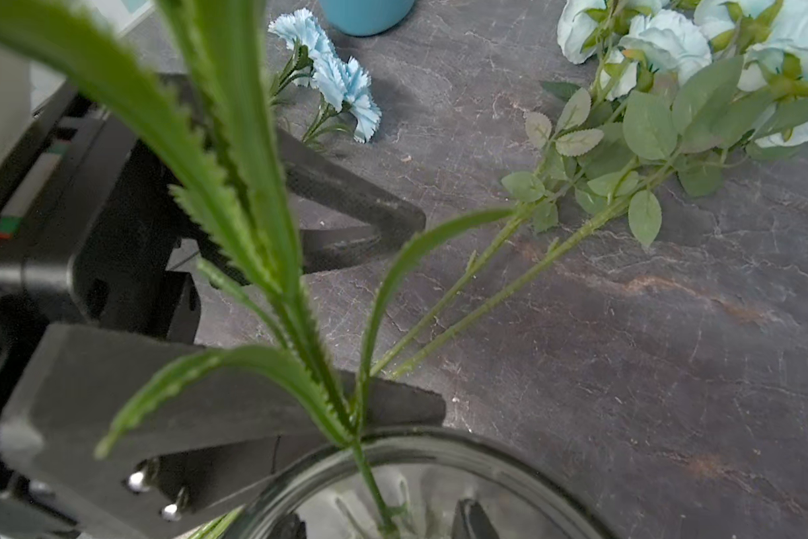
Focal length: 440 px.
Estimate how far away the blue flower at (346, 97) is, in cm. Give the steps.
Real size ≈ 3.8 cm
Opposite edges: (333, 108), (370, 78)
Size in the image = √((370 - 333)² + (108 - 78)²) = 48 px
Depth = focal length · real size / size in the image = 440 · 3.8 / 48 = 34.8 cm
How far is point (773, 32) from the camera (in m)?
0.303
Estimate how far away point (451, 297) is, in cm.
33.4
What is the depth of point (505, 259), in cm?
33.9
